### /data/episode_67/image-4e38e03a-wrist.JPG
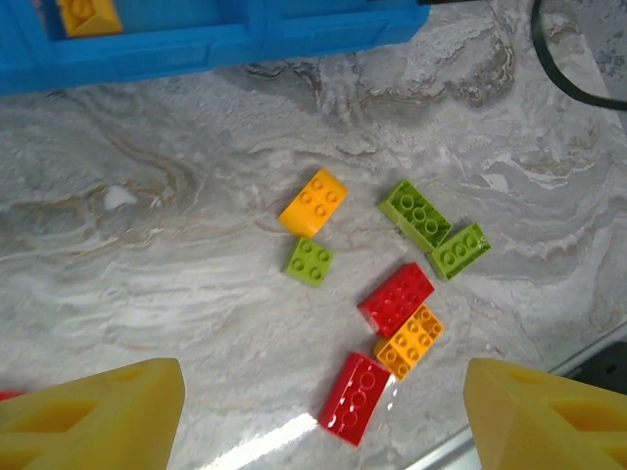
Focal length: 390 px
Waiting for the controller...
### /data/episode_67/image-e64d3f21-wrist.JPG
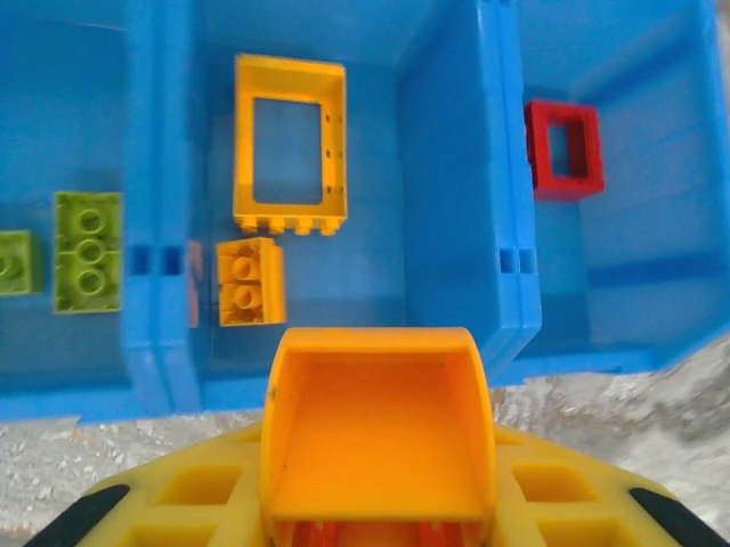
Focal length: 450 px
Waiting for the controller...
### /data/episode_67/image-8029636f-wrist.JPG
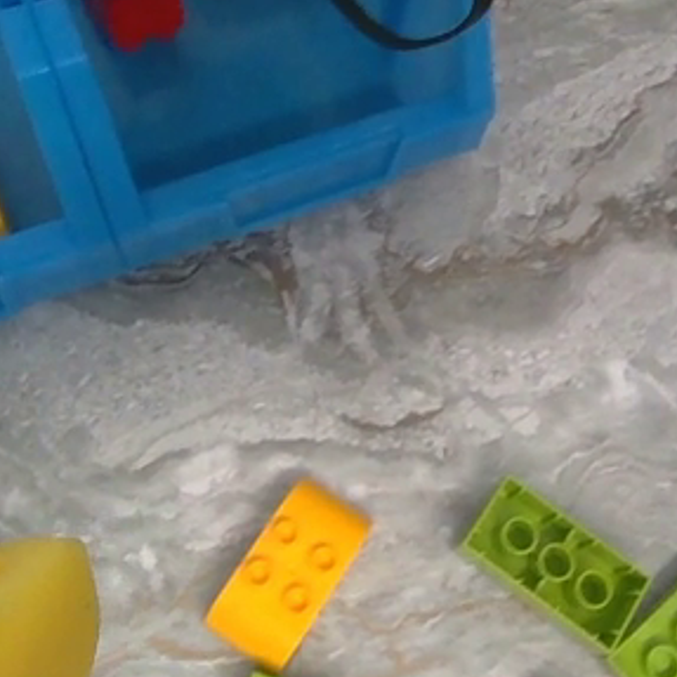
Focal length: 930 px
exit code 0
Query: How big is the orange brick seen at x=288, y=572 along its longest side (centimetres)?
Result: 6.1 centimetres
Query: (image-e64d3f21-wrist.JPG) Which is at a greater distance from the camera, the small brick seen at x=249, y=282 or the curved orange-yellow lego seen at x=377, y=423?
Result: the small brick
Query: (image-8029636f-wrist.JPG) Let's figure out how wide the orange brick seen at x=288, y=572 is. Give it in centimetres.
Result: 3.3 centimetres
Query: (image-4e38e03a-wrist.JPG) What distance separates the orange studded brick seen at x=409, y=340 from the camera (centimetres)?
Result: 32.6 centimetres
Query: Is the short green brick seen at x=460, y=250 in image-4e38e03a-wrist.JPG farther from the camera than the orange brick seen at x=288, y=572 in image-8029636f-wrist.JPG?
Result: yep
